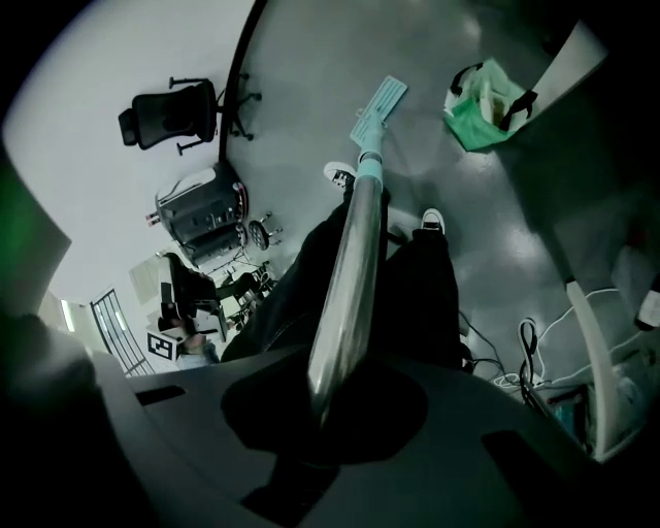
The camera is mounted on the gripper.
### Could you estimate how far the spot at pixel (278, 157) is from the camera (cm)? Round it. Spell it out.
one hundred seven centimetres

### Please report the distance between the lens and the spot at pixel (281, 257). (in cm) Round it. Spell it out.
one hundred ninety-one centimetres

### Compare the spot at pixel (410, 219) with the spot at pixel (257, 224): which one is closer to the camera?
the spot at pixel (410, 219)

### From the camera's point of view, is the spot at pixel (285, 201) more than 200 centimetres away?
no

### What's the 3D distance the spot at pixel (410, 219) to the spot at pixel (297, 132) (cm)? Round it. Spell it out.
ninety-two centimetres

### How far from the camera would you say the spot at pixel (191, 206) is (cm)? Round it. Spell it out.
one hundred thirty-four centimetres

